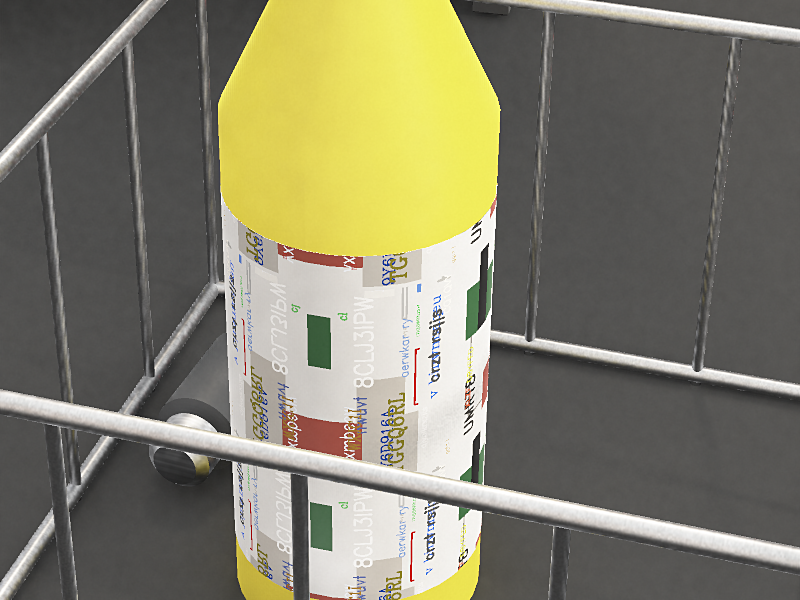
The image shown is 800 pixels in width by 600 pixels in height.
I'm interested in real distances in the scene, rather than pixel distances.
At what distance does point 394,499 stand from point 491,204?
7.3 centimetres

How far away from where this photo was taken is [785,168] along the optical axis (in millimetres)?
684

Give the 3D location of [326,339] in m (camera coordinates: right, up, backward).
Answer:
(-0.016, -0.009, -0.437)

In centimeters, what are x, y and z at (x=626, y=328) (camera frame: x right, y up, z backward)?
(6.8, -0.9, -60.3)

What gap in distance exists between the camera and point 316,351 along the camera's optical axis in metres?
0.439

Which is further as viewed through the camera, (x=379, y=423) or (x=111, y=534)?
(x=111, y=534)

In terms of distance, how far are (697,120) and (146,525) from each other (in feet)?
0.922

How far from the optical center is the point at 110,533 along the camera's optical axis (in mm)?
522

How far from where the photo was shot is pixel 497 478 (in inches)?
21.37

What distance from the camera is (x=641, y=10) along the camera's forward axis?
20.52 inches

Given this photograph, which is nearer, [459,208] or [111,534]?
[459,208]

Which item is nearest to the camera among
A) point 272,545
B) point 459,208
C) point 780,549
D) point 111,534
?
point 780,549

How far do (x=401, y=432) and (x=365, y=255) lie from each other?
0.161 feet

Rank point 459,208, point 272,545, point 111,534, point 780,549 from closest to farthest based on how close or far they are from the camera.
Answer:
point 780,549
point 459,208
point 272,545
point 111,534

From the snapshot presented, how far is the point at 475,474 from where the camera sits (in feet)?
1.576

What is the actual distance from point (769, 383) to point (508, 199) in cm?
12.9

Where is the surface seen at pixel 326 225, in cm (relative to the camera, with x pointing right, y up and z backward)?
(-1.5, 1.6, -42.1)

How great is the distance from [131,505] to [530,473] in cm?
10.8

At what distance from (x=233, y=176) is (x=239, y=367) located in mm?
51

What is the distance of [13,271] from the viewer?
62.4 cm

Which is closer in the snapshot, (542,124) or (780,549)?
(780,549)

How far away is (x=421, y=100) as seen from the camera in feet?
1.360

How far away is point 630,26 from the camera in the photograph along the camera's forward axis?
0.772 meters
